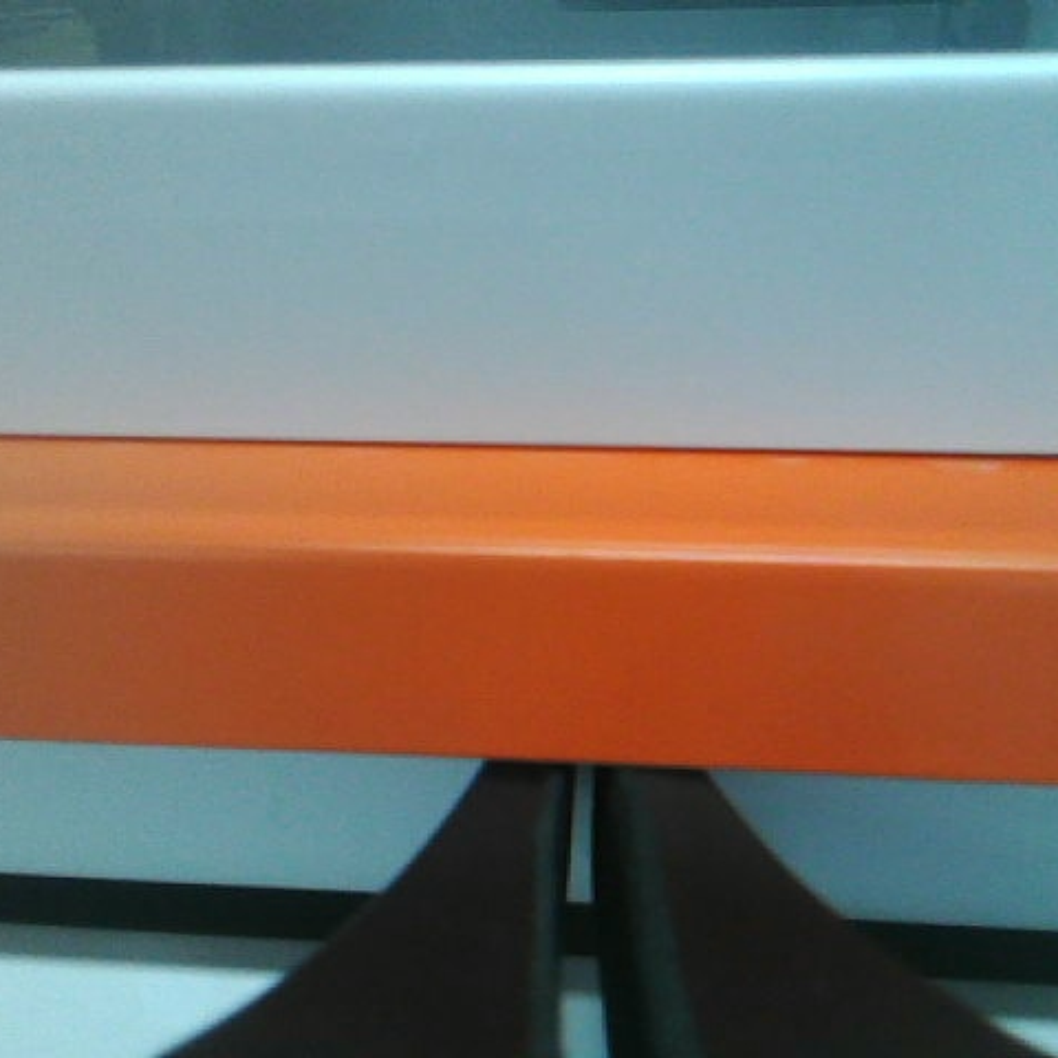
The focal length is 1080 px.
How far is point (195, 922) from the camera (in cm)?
15.6
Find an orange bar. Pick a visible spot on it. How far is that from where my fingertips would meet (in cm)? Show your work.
Where the fingertips would meet: pixel (594, 768), depth ≈ 12.0 cm
Orange bar: pixel (585, 642), depth ≈ 9.0 cm
Ahead = object depth - fingertip depth = 9.0 - 12.0 = -3.0 cm
Right of the fingertips ≈ -0.1 cm
Down from the fingertips ≈ -1.8 cm
Straight-line distance = √(ahead² + right² + down²) = √((-3.0)² + (-0.1)² + (-1.8)²) = 3.5 cm
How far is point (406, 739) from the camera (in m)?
0.094
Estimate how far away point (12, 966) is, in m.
0.156
